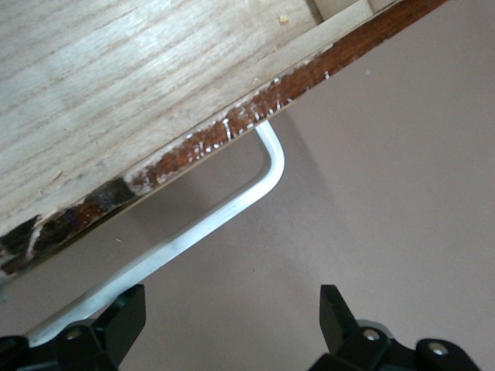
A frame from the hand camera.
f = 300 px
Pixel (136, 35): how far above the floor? It's 8.0 centimetres up.
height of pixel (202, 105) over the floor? Its height is 12.9 centimetres.
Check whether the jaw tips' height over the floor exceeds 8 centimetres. Yes
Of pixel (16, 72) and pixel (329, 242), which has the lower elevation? It's pixel (329, 242).
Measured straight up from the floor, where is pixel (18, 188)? It's 8.2 centimetres up.
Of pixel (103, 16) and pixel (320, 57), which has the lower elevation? It's pixel (103, 16).
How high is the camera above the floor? It's 27.8 centimetres up.
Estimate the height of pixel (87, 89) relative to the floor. Its height is 8.1 centimetres.
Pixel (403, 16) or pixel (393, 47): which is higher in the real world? Pixel (403, 16) is higher.
